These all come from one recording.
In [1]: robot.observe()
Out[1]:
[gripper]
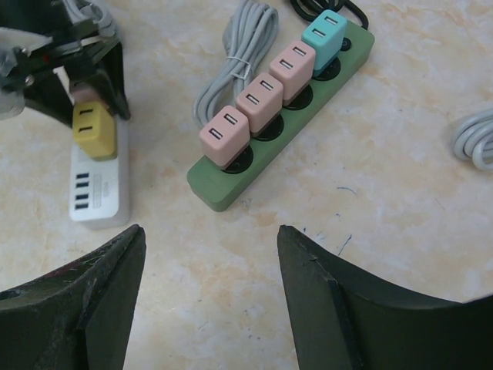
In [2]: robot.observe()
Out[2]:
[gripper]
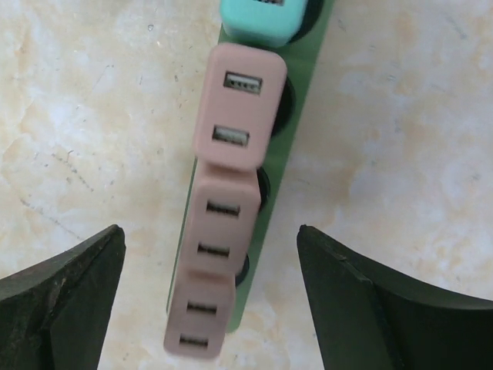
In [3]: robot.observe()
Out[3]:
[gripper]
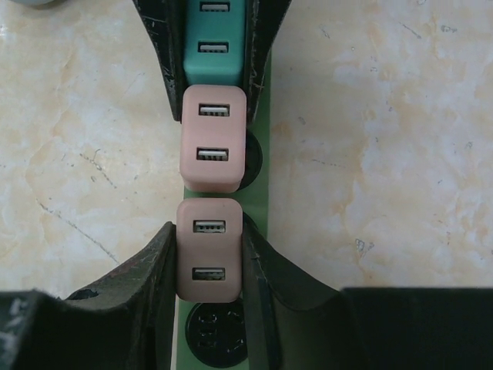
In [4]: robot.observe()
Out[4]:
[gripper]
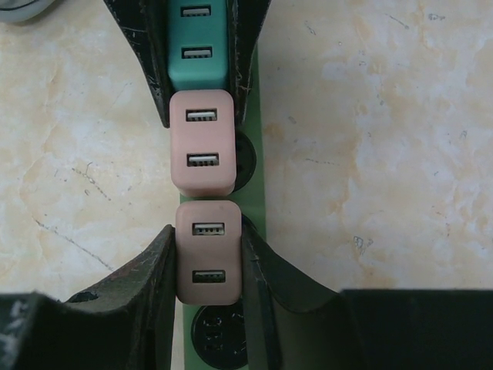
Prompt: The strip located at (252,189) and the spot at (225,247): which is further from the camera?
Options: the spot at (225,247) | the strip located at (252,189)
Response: the strip located at (252,189)

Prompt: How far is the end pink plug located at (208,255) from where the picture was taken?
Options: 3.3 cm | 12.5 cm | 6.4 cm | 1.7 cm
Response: 12.5 cm

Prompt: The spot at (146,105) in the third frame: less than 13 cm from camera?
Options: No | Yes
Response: No

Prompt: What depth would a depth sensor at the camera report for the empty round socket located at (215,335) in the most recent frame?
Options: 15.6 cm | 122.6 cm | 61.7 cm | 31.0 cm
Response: 15.6 cm

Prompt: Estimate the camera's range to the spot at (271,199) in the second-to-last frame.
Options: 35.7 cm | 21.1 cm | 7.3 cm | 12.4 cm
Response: 21.1 cm

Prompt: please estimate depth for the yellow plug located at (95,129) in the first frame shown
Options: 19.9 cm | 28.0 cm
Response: 28.0 cm

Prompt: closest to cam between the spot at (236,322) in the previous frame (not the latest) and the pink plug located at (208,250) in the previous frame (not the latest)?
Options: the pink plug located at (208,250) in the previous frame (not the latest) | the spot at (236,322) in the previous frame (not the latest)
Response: the pink plug located at (208,250) in the previous frame (not the latest)

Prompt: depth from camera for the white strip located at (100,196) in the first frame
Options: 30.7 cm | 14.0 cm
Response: 30.7 cm

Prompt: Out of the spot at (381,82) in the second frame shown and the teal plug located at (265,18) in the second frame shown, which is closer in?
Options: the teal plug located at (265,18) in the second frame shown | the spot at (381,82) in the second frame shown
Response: the teal plug located at (265,18) in the second frame shown

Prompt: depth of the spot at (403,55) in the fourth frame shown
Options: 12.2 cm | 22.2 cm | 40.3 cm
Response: 22.2 cm

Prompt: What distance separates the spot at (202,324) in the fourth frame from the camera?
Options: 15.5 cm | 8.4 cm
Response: 15.5 cm

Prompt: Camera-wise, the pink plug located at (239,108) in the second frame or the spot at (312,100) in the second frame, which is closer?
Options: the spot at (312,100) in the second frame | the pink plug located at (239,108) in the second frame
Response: the pink plug located at (239,108) in the second frame

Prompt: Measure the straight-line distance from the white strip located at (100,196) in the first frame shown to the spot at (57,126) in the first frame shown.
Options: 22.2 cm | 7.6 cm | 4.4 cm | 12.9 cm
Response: 12.9 cm

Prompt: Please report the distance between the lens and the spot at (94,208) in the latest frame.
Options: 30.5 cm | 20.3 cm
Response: 20.3 cm

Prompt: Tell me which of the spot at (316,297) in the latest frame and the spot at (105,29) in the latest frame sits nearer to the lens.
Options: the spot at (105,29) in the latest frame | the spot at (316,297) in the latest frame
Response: the spot at (316,297) in the latest frame

